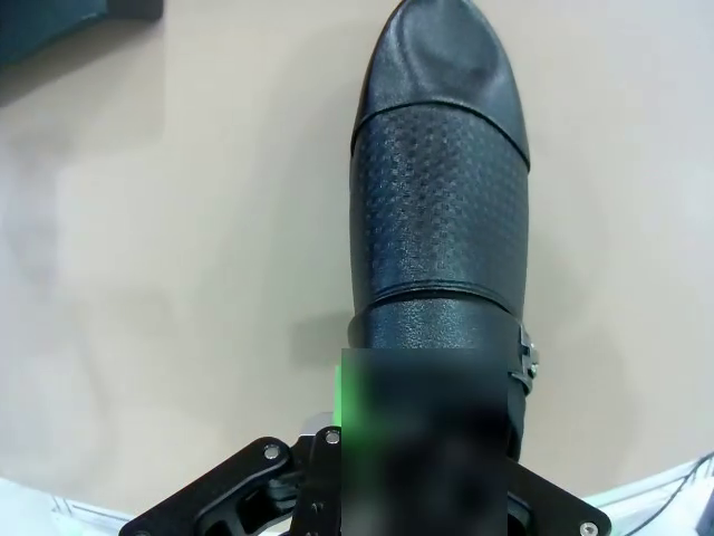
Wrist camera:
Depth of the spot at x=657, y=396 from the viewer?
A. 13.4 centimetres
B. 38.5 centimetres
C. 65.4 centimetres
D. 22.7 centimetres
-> D. 22.7 centimetres
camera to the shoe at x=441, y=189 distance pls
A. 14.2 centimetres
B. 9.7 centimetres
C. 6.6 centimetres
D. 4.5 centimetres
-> A. 14.2 centimetres
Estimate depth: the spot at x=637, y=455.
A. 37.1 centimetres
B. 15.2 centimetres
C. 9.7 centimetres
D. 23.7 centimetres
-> D. 23.7 centimetres
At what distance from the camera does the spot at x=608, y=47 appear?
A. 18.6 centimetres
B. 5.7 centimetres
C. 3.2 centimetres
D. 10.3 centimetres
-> A. 18.6 centimetres
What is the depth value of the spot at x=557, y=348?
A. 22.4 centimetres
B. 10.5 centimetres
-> A. 22.4 centimetres
